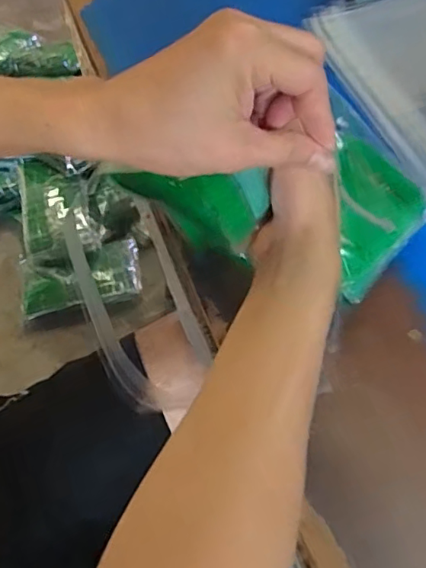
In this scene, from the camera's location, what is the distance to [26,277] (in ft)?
3.93

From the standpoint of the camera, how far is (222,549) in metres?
0.25

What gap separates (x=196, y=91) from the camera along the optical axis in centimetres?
25.8

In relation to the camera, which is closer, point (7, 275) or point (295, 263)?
point (295, 263)

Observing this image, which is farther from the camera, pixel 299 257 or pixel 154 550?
pixel 299 257

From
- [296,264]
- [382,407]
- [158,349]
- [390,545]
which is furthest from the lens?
[158,349]

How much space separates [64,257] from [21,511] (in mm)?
748

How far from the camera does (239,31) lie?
241 mm

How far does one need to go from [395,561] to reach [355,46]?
0.53 metres

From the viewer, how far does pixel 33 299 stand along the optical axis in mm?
1187

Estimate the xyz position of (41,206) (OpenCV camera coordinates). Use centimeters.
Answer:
(-38.9, -17.7, 118.4)

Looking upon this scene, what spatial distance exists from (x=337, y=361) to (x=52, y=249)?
0.86 metres

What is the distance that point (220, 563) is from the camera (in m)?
0.25

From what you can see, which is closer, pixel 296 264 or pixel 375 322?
pixel 296 264

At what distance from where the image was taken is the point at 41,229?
3.852 ft

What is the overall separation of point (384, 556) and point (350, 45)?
52.6 centimetres

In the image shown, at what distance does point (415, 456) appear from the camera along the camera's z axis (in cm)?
43.0

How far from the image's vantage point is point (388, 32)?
2.138 ft

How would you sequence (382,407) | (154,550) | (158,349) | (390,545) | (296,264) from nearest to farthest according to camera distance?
1. (154,550)
2. (296,264)
3. (390,545)
4. (382,407)
5. (158,349)

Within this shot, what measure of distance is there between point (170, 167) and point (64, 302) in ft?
3.18

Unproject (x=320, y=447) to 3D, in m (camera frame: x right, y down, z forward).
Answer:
(0.078, 0.118, 0.426)

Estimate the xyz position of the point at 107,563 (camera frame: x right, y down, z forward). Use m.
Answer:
(-0.052, 0.132, 0.275)

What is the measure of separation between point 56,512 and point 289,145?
39.6 centimetres
